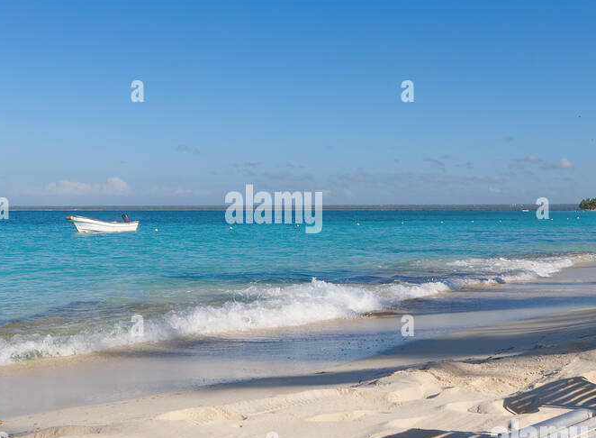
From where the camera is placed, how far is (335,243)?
104 ft

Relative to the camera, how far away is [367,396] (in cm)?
476

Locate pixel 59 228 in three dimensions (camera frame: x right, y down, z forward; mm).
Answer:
(-17917, 741, 50756)

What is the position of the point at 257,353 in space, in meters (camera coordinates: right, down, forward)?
(-0.47, 1.57, 7.88)

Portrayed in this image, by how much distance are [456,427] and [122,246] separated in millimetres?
26536

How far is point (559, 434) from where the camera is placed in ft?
6.94

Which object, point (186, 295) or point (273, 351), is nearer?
point (273, 351)

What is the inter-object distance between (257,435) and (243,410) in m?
0.70

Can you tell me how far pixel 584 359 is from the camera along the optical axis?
573 centimetres

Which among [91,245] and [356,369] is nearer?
[356,369]

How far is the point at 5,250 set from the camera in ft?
86.4

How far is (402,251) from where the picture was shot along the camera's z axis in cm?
2635

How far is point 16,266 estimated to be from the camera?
1897 centimetres

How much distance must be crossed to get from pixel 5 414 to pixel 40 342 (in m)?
2.74

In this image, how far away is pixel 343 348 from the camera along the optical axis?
26.6ft

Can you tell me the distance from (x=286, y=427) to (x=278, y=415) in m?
0.28

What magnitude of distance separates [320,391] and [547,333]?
425 cm

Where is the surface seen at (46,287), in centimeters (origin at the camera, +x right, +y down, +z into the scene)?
(-532, 144, 1419)

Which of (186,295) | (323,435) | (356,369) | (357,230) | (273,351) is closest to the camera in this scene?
(323,435)

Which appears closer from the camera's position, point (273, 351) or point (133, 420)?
point (133, 420)

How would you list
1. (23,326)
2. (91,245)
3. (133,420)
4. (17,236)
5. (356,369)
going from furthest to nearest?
(17,236) > (91,245) > (23,326) > (356,369) > (133,420)

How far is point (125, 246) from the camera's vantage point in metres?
29.0

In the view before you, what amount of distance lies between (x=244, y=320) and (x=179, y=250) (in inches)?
675
